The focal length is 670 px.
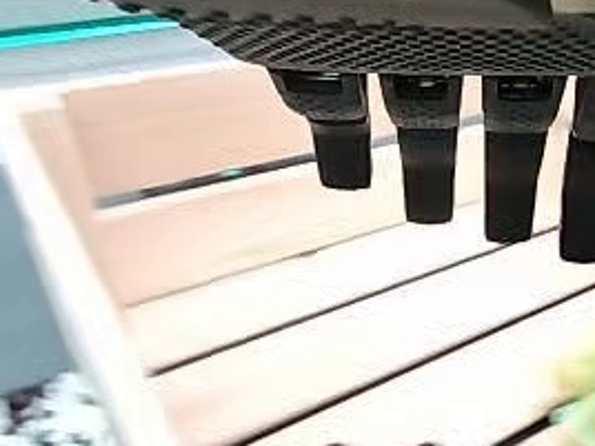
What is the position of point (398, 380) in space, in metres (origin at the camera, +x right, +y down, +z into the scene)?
(0.048, 0.075, 0.317)

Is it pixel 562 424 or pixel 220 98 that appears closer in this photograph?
pixel 562 424

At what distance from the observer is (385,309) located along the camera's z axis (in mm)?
364

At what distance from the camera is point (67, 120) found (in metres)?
0.355

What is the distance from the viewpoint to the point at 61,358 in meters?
0.371

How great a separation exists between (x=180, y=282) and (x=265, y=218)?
0.057m

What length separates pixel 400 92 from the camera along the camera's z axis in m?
0.135

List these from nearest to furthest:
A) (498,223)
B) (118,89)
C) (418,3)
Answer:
(418,3), (498,223), (118,89)

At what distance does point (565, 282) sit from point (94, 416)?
0.812 ft

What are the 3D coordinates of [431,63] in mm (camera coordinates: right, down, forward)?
(18, -22, 91)

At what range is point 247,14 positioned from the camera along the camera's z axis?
73mm

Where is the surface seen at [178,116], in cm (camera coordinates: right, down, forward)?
(-5.6, -5.3, 37.2)

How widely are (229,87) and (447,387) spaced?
0.192 metres

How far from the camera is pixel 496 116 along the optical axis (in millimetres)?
135

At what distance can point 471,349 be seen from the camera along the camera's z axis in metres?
0.326

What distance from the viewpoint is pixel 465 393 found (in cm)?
30.1

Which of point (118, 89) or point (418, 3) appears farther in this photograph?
point (118, 89)

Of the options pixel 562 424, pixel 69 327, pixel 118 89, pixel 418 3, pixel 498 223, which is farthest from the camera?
pixel 118 89

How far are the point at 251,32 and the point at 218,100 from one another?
0.985 ft

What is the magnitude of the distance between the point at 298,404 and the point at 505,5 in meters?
0.276

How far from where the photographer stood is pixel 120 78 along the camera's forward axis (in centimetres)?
35.7

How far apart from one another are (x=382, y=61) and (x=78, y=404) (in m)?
0.289
